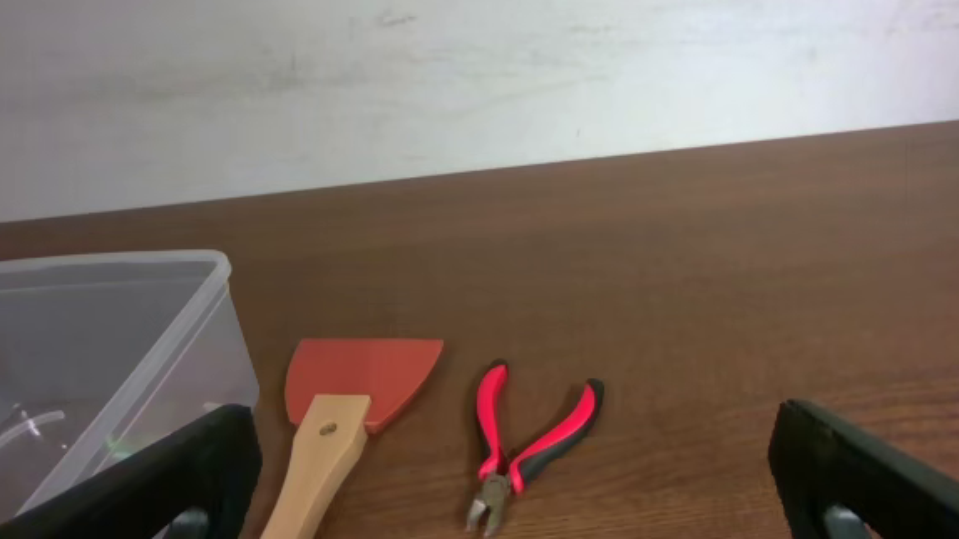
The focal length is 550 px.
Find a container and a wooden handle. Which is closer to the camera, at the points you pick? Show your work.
Container: at (112, 345), depth ≈ 32.7 cm
Wooden handle: at (328, 439), depth ≈ 29.4 cm
Comparison: 29.4 < 32.7
Closer to the camera: wooden handle
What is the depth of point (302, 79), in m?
0.570
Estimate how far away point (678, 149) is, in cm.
64.9
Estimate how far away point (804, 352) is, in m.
0.348
